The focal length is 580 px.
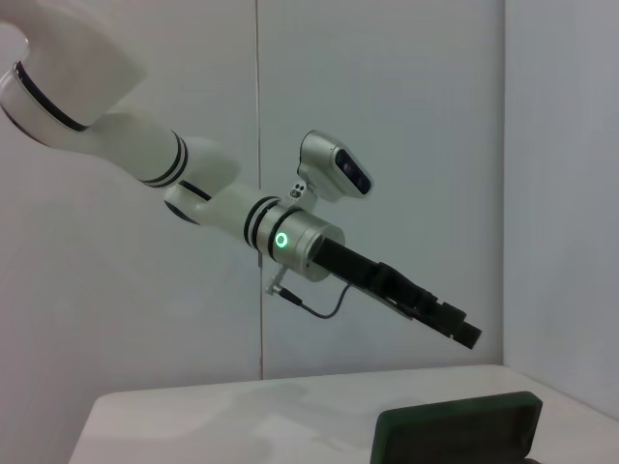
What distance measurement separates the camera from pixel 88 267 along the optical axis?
76.4 centimetres

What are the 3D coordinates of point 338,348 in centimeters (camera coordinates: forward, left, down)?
(86.3, -3.2, 17.0)

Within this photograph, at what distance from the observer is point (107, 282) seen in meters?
0.772

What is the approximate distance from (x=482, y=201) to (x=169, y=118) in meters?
0.469

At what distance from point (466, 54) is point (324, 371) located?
1.654 feet

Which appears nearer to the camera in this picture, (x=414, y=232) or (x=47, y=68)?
(x=47, y=68)

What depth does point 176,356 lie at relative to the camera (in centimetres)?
80.5

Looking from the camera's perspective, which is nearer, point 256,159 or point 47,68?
point 47,68

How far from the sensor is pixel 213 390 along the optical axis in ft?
2.612

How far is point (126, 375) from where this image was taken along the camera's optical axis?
79.2cm

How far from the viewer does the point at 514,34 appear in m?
0.834

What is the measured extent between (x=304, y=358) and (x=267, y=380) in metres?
0.061

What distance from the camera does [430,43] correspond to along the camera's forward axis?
0.834m

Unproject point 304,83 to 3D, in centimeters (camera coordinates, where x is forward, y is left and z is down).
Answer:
(79.9, 1.6, -20.5)

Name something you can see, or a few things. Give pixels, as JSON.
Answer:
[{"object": "case", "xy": [455, 425]}]

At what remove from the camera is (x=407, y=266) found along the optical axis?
0.873m

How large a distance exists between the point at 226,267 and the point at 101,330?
182mm
